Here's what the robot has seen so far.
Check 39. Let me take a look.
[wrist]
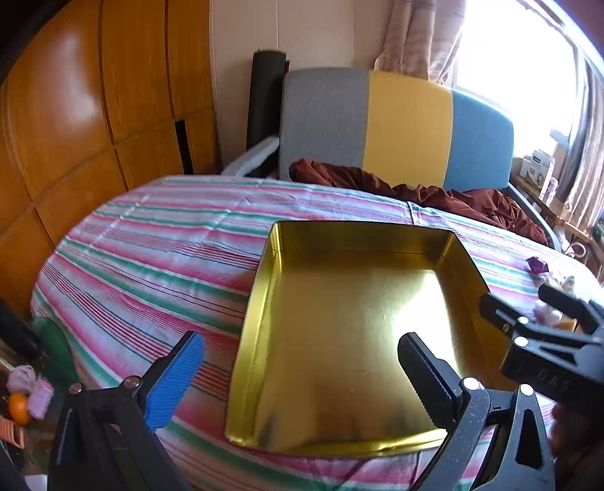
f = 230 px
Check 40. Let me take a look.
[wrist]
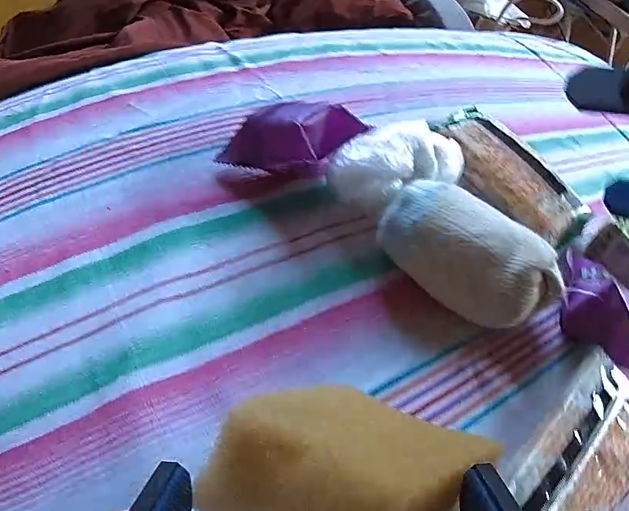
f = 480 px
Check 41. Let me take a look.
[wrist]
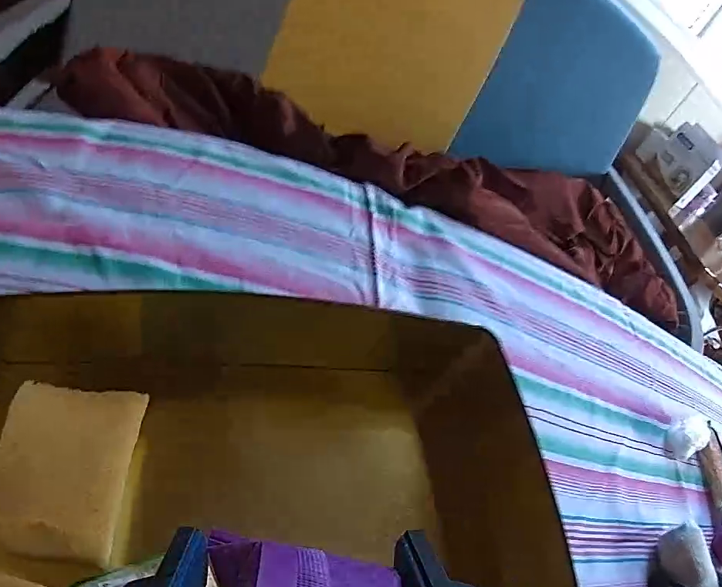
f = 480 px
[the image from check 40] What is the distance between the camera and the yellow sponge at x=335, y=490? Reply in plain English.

That's 100 mm.

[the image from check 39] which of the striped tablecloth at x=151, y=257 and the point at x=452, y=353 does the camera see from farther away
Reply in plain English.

The more distant is the striped tablecloth at x=151, y=257.

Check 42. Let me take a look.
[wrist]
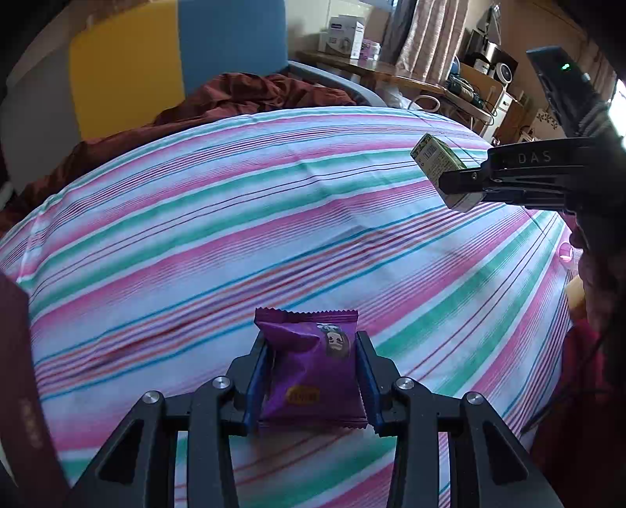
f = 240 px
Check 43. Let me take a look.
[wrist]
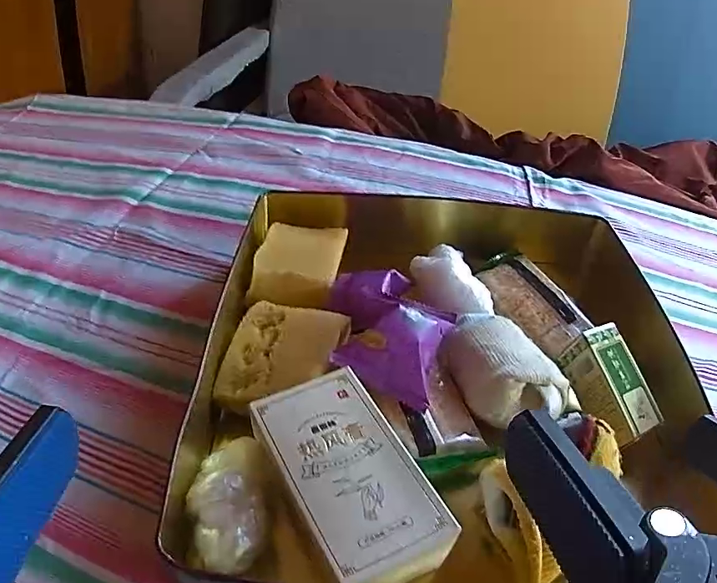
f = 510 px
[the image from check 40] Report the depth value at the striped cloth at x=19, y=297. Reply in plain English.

Estimated at 173 mm.

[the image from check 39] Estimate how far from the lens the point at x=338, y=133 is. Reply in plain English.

Looks like 860 mm.

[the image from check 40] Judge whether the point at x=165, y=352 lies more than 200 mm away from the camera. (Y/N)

N

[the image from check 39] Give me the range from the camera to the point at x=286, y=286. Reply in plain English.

It's 300 mm away.

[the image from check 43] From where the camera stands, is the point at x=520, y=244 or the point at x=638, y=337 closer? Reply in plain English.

The point at x=638, y=337, I think.

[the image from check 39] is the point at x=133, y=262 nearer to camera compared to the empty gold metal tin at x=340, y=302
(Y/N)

N

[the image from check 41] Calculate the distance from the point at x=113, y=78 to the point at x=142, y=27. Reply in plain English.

roughly 449 mm

